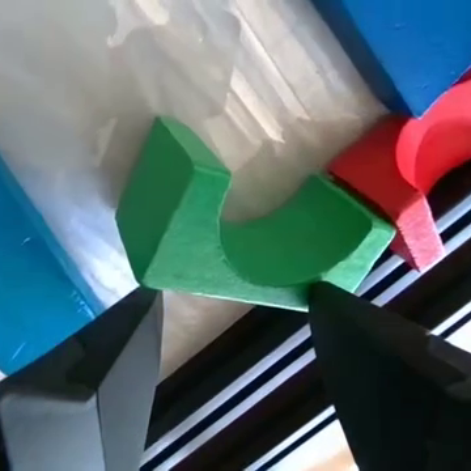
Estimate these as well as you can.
pointing at the green arch block at (250, 229): required horizontal and vertical move
Right: 6 mm; up: 16 mm

How far is the green arch block at (250, 229) from me, looking through this camera?
119 mm

